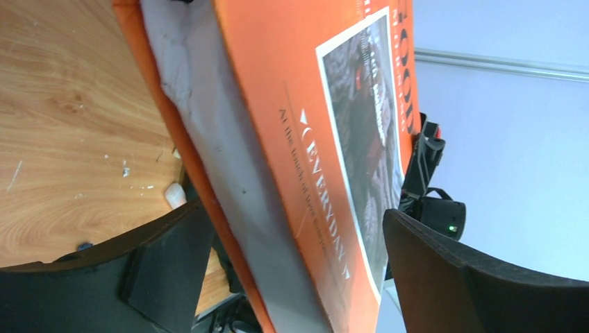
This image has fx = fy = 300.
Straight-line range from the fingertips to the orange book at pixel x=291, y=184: 59 millimeters.
